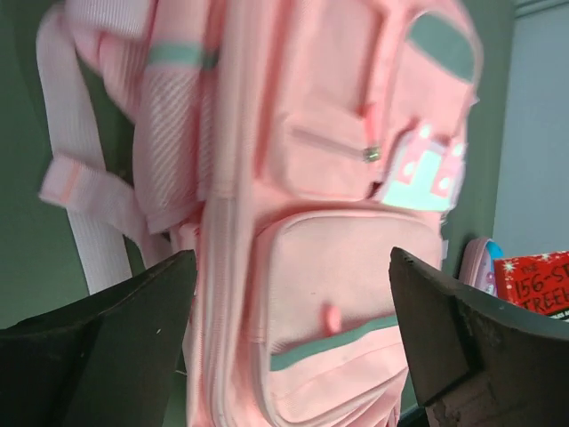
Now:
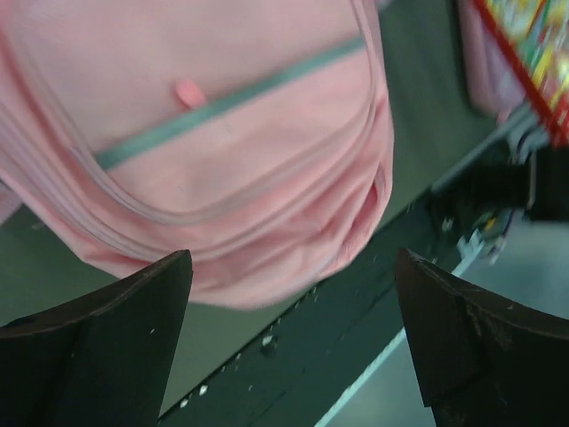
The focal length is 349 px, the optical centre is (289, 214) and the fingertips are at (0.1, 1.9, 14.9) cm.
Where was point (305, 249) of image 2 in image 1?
out of view
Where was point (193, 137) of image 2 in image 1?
[325, 356]
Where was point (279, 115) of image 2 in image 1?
[369, 353]
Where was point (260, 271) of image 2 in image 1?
out of view
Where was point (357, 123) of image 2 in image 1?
[402, 372]
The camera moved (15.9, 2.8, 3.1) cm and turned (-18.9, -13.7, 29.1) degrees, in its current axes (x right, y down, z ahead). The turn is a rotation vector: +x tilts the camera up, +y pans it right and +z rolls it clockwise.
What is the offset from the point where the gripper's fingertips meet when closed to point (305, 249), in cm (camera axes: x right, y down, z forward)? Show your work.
In image 1: out of view, so can't triangulate
Depth ~ 25.2 cm
Right of the camera = (x - centre x) * depth / focal length = (305 - 289) * 25.2 / 349 = 1.2 cm
Down from the camera = (y - centre y) * depth / focal length = (249 - 214) * 25.2 / 349 = 2.5 cm
Offset = (right, down, depth) - fingertips = (1.2, 2.5, 25.2) - (0.1, 1.9, 14.9) = (1.1, 0.6, 10.3) cm
Between the fingers? no
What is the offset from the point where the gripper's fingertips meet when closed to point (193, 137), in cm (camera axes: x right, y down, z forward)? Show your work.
In image 1: (325, 356)
Lens distortion: small
Corrected for the turn = (325, 356) rotated by (18.9, 13.7, -29.1) degrees = (443, 187)
Shift in x = 443 - 193 = 250 px
Pixels from centre = 443 - 289 = 154 px
Depth = (focal length * move right - pixels from centre * move ahead) / shift = (349 * 15.9 - 154 * 3.1) / 250 = (5549.1 - 477.4) / 250 = 5071.7 / 250 = 20.3 cm
Right of the camera = (x - centre x) * depth / focal length = (193 - 289) * 20.3 / 349 = -5.6 cm
Down from the camera = (y - centre y) * depth / focal length = (137 - 214) * 20.3 / 349 = -4.5 cm
Offset = (right, down, depth) - fingertips = (-5.6, -4.5, 20.3) - (0.1, 1.9, 14.9) = (-5.7, -6.4, 5.4) cm
Between the fingers? no
